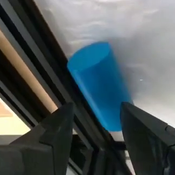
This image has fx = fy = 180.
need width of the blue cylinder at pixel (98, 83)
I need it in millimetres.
The blue cylinder at pixel (98, 83) is roughly 27 millimetres across.
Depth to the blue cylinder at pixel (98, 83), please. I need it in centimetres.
The distance from the camera to the blue cylinder at pixel (98, 83) is 10.1 centimetres.
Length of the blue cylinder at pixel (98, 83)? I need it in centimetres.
Judging from the image, the blue cylinder at pixel (98, 83) is about 6.2 centimetres long.
